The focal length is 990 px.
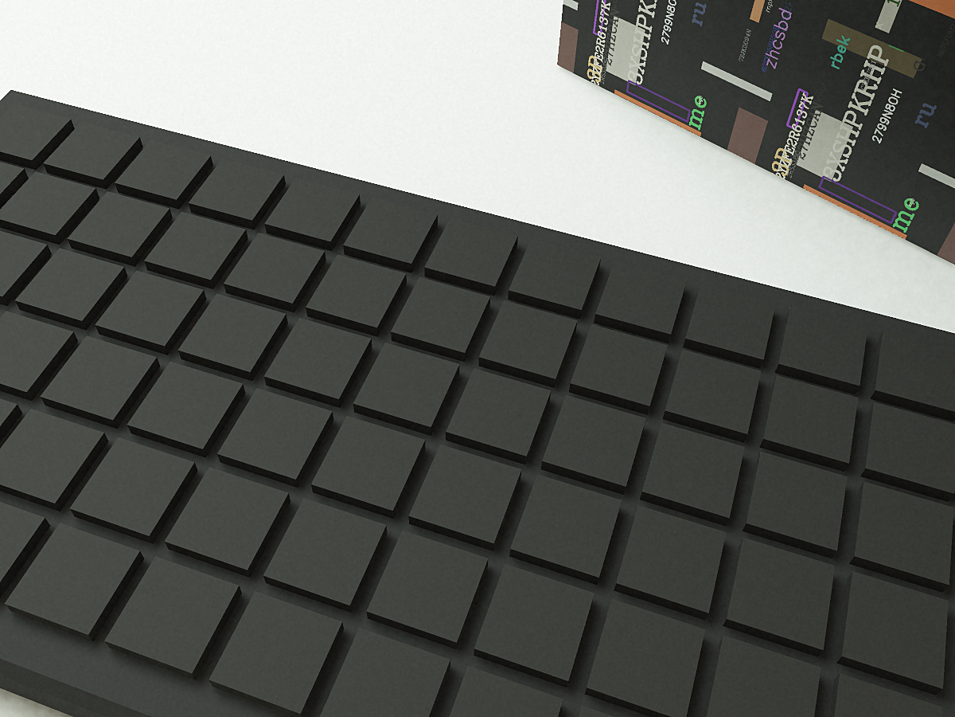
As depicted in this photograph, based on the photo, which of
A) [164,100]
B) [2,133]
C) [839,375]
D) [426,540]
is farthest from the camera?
[164,100]

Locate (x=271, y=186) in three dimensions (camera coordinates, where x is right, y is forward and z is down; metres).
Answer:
(-0.047, 0.227, -0.039)

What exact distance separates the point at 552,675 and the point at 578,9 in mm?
181

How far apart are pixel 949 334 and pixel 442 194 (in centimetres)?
12.2

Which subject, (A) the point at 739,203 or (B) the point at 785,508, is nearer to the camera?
(B) the point at 785,508

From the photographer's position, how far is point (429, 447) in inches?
7.43

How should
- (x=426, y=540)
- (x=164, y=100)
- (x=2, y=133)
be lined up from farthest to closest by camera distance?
(x=164, y=100) > (x=2, y=133) > (x=426, y=540)

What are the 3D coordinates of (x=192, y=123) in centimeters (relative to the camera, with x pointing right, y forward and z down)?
(-7.7, 26.7, -6.3)

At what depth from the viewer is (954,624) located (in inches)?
6.65

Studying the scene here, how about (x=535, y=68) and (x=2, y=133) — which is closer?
(x=2, y=133)

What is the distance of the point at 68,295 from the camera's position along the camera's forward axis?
0.206 metres

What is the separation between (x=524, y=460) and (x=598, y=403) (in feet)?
0.068

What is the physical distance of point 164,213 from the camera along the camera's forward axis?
222mm

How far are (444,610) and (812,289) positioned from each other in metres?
0.123

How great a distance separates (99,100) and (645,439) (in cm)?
18.0

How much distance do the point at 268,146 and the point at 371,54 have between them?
0.048 meters

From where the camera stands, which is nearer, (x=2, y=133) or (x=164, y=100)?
(x=2, y=133)

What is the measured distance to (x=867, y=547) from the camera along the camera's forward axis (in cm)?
17.4

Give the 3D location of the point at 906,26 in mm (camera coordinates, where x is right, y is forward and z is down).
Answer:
(91, 211, -70)

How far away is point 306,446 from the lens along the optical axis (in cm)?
18.5

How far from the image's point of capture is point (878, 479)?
185 mm

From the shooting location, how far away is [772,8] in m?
0.229

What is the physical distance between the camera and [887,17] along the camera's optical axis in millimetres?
212
